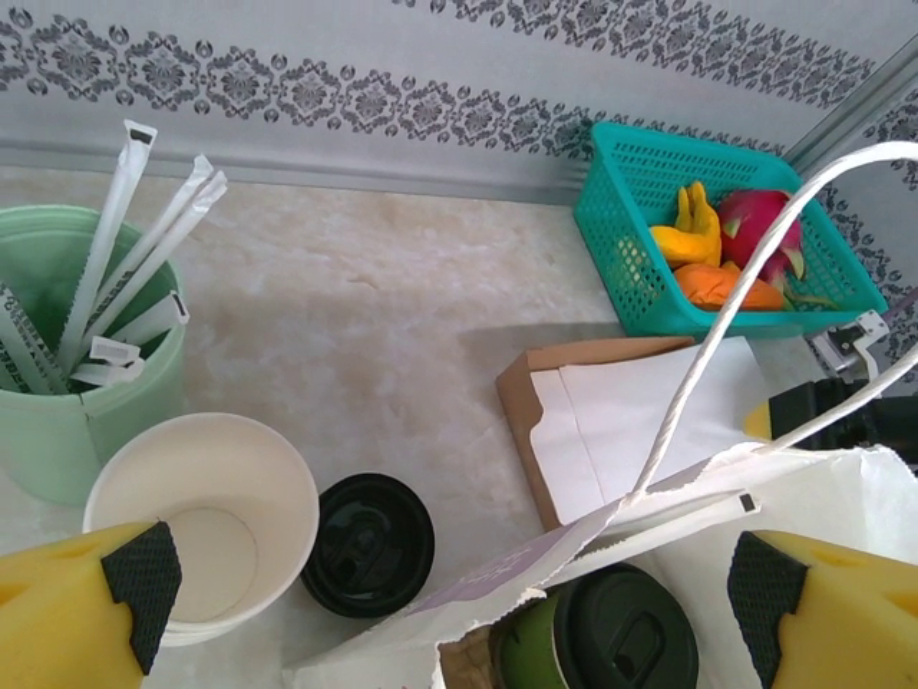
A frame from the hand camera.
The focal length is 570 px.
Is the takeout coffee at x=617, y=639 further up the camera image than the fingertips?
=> No.
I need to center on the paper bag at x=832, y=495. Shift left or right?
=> Right, judging by the image.
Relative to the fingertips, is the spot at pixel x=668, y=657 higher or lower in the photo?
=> In the photo, the spot at pixel x=668, y=657 appears lower than the fingertips.
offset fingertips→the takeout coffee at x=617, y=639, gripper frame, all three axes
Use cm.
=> Looks like 8.8 centimetres to the right, 19.8 centimetres down and 13.2 centimetres forward.
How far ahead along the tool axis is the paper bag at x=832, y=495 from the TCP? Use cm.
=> Around 12.5 centimetres to go.
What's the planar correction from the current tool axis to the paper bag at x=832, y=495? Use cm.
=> The alignment correction needed for the paper bag at x=832, y=495 in the gripper's frame is 16.8 centimetres to the right and 9.5 centimetres down.
